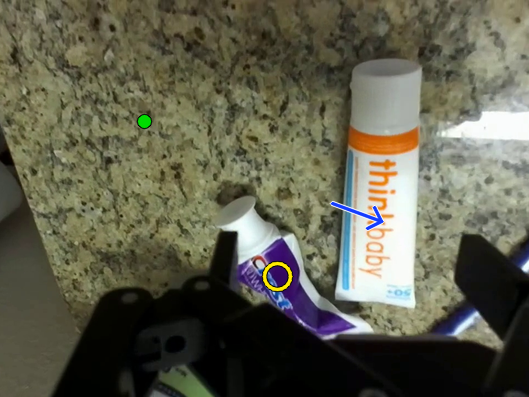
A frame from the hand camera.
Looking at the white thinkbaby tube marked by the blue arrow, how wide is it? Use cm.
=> 4 centimeters
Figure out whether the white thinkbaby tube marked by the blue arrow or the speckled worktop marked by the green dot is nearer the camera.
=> the white thinkbaby tube
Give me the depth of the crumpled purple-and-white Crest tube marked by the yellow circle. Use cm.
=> 26 centimeters
